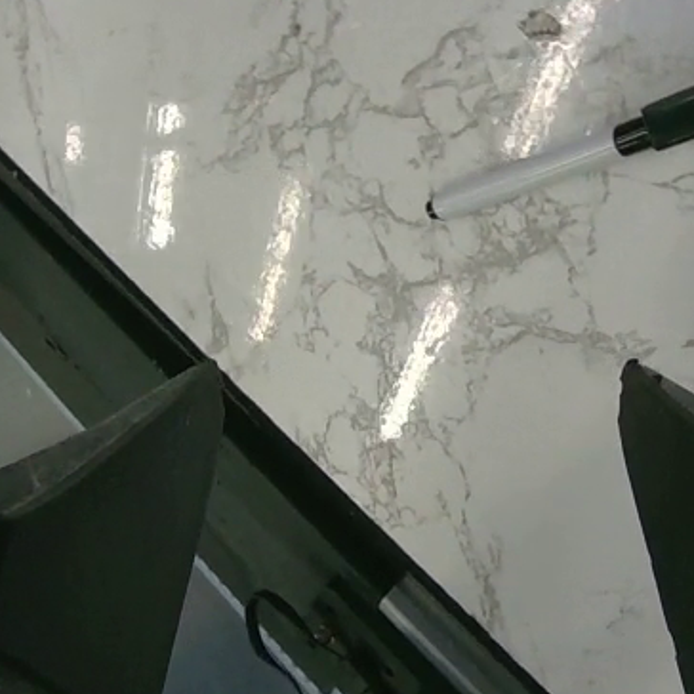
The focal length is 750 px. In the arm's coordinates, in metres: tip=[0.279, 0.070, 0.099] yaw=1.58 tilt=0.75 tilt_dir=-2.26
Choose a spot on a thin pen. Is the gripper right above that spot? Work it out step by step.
Thin pen: pixel (605, 143)
Spot straight below the gripper: (603, 250)
Error right in the image ≈ 0.000 m
Error up in the image ≈ 0.033 m
Image right, in the arm's axes = (cos(yaw), sin(yaw)) = (cos(1.58), sin(1.58)) = (-0.009, 1.000)
Image up, in the arm's axes = (-sin(yaw), cos(yaw)) = (-1.000, -0.009)
Move = error right × image right + error up × image up = 0.000 × (-0.009, 1.000) + 0.033 × (-1.000, -0.009) = (-0.033, 0.000) m
Goal = tip + move = (0.279, 0.070) + (-0.033, 0.000) = (0.246, 0.070) m
Distance to move = √((-0.033)² + 0.000²) = 0.033 m
Lined up (within 0.02 m)? 0.033 ≥ 0.02, so no
